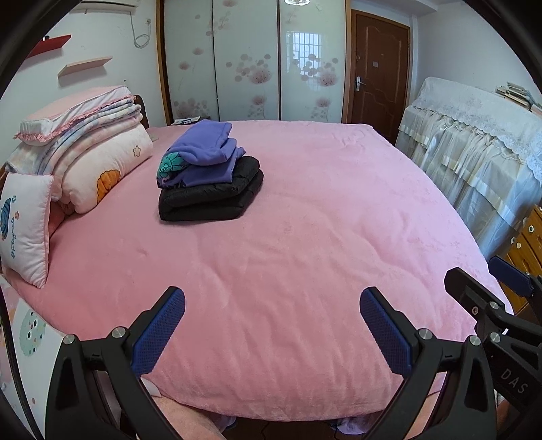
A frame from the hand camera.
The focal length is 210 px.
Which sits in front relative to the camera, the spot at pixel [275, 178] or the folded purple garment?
the folded purple garment

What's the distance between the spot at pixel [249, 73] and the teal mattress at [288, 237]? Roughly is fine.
I can't spot any teal mattress.

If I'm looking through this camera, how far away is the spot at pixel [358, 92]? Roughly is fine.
216cm

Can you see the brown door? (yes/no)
yes

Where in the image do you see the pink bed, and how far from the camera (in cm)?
[305, 237], 50cm

